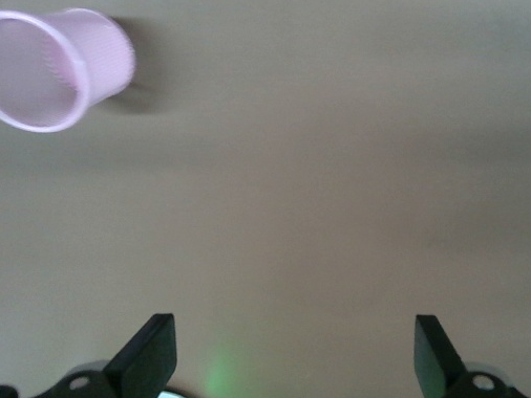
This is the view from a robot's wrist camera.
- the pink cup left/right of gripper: left
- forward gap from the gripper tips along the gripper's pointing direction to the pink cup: 0.229 m
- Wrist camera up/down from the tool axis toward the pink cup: up
